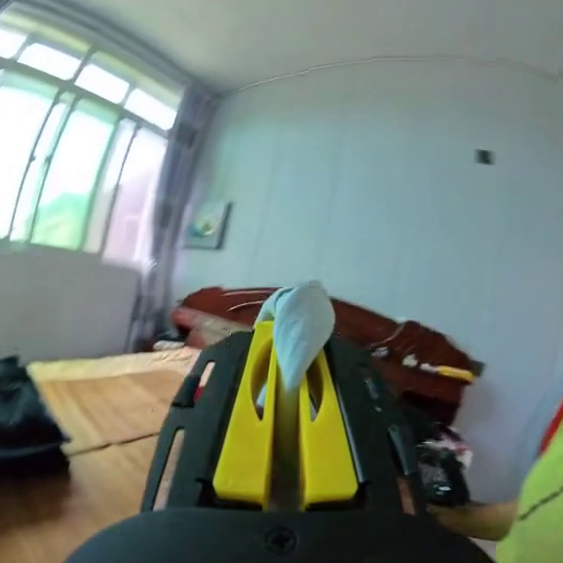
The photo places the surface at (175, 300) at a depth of 3.4 m.
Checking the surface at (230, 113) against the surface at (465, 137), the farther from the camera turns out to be the surface at (230, 113).
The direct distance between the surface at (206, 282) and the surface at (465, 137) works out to 3.1 m.
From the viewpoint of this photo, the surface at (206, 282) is 3.2 m away.
